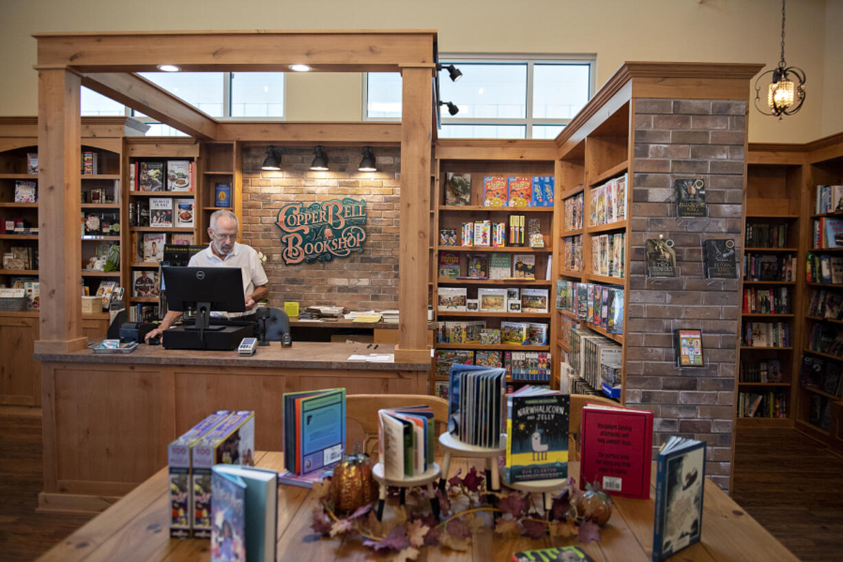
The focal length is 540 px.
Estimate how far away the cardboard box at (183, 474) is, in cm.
139.2
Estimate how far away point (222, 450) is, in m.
1.396
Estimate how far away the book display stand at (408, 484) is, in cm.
145.3
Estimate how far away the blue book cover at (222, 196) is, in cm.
593.8
